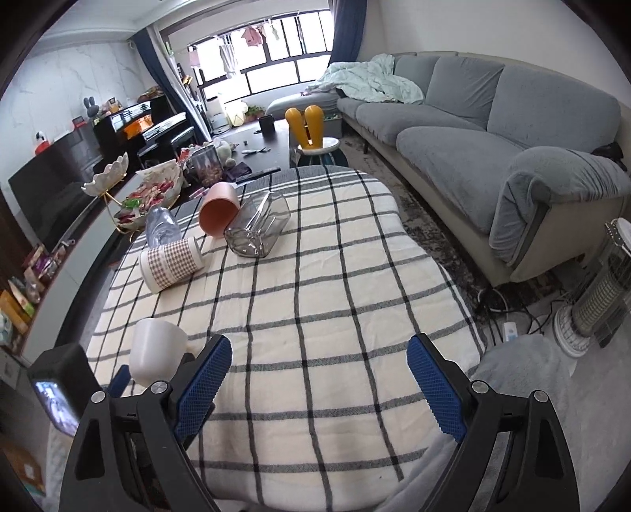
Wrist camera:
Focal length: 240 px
How far off is the point at [328, 448] from whoever took this picture, in inches?

6.4

Taking the point at [350, 320] as the reference, how far behind it is the point at [139, 300] in depth, in inches?

3.0

I want to know how far the point at [363, 230] is from the camera. In inches, please.

13.2

Find the distance between the point at [471, 360] and the camera. In inches, please.

7.4

How far does the point at [363, 230] sit from the point at [350, 320], in inches?

5.6

Depth comparison between the point at [210, 79] and the point at [353, 325]: which is farther?

point at [210, 79]

distance from the point at [328, 448] to the point at [471, 360], in inches?

6.0

